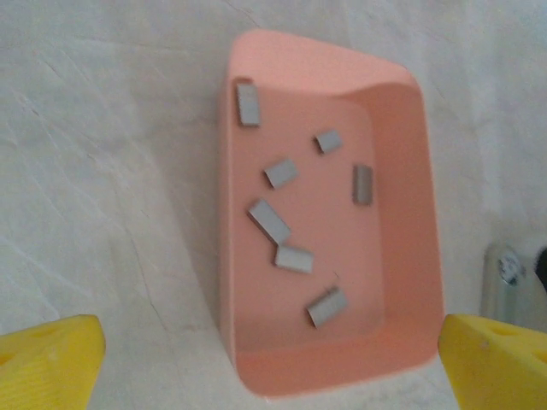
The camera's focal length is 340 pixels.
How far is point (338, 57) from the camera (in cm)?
20.0
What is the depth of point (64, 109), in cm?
16.9
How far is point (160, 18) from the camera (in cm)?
19.7
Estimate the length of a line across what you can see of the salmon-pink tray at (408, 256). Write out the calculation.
Actual size: about 18.3 cm
Edges: (332, 45), (332, 387)
Size in pixels = 387 - 45 = 342 px
